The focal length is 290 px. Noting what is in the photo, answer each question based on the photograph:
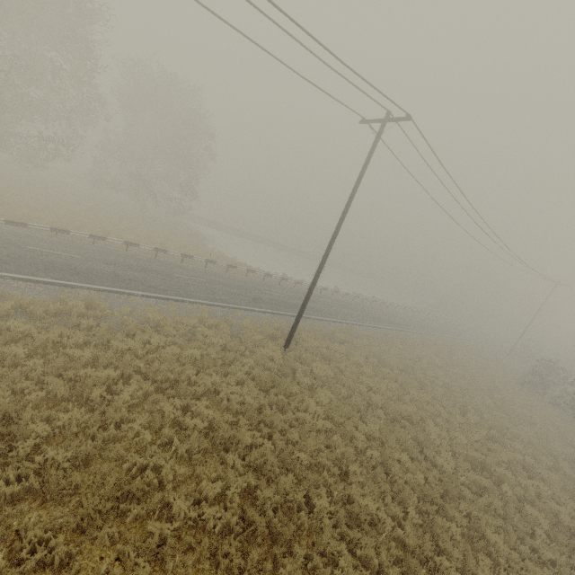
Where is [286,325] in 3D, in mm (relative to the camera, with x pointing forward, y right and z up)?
(18828, -88, -2501)

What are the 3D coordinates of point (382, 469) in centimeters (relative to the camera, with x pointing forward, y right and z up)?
(953, 314, -603)

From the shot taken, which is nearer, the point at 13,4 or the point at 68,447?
the point at 68,447

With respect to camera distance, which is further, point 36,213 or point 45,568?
point 36,213

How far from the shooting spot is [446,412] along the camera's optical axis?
49.8 ft

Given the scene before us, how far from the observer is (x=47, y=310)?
10609 millimetres

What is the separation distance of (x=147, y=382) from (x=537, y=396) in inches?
1306

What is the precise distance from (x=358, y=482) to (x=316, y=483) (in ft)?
4.76

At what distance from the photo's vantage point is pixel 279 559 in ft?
19.4

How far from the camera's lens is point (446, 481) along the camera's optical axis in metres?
9.63

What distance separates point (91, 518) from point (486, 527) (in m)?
10.6

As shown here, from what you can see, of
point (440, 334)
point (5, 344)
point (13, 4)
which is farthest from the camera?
point (440, 334)

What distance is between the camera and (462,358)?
27.6 metres

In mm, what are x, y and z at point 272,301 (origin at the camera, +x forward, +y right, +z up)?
(22219, -1146, -1076)

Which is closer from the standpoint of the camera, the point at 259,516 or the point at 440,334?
the point at 259,516

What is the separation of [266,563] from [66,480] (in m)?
4.35

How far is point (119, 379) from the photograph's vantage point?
912cm

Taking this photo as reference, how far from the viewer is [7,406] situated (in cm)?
639

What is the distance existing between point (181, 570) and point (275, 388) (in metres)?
6.51

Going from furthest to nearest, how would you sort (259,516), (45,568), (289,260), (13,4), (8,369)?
(289,260) → (13,4) → (8,369) → (259,516) → (45,568)

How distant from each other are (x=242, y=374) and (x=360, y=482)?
18.9 feet

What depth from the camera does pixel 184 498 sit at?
20.4ft
